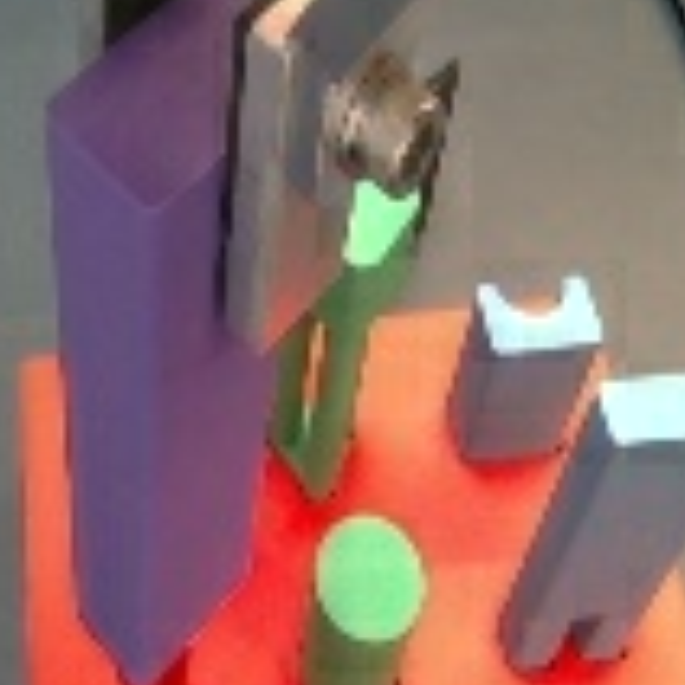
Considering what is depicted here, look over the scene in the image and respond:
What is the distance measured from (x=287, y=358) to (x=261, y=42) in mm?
232

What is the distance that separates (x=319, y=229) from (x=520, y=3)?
497 millimetres

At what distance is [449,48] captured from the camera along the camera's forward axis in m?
0.58

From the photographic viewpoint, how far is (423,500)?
15.02 inches

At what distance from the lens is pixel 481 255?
1.681 feet

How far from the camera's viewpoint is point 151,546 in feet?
0.57

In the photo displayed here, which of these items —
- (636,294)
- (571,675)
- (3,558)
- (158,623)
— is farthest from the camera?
(636,294)

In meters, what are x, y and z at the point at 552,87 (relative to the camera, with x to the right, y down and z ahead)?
(0.109, -0.101, 0.578)

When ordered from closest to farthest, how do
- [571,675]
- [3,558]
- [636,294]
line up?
[571,675]
[3,558]
[636,294]

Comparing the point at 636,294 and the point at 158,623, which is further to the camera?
the point at 636,294

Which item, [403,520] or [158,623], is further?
[403,520]

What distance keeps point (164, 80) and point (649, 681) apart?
10.98 inches

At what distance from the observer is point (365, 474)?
38.3 centimetres

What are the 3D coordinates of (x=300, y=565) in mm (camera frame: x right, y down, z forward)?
(-15, 59, 361)

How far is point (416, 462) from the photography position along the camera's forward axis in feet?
1.27

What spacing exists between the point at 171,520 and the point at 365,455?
0.711 feet

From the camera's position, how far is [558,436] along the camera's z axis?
1.279ft

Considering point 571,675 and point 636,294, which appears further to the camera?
point 636,294

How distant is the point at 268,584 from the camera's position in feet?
1.17

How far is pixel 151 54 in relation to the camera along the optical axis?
14.0 cm

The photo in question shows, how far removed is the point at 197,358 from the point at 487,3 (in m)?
0.49

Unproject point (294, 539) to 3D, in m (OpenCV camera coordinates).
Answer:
(-0.018, 0.053, 0.365)

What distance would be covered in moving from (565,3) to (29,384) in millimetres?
372
